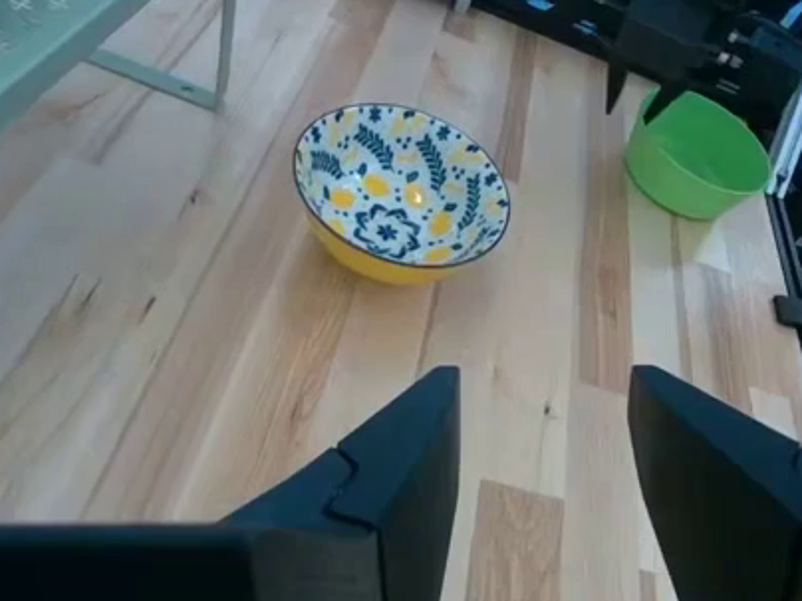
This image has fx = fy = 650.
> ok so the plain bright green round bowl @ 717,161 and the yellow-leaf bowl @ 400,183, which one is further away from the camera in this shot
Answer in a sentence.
Comparing the plain bright green round bowl @ 717,161 with the yellow-leaf bowl @ 400,183, the object at greater depth is the plain bright green round bowl.
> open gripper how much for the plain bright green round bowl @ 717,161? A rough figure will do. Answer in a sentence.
Measured across, the plain bright green round bowl @ 717,161 comes to 11 cm.
